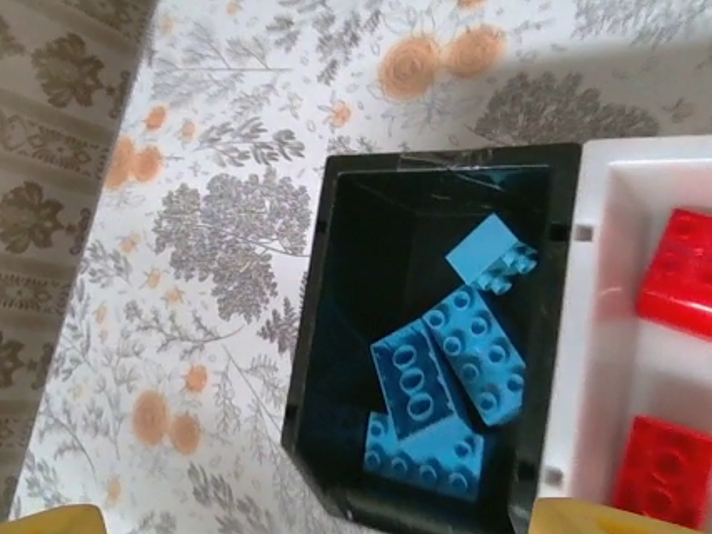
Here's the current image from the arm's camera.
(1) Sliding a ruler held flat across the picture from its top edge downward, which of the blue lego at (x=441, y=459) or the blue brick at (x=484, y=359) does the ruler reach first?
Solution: The blue brick
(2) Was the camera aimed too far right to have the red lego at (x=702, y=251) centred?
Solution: No
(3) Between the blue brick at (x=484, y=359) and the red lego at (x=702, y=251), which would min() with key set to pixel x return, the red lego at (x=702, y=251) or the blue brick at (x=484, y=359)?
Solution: The blue brick
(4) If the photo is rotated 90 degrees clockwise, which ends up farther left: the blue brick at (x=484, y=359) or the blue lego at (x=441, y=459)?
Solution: The blue lego
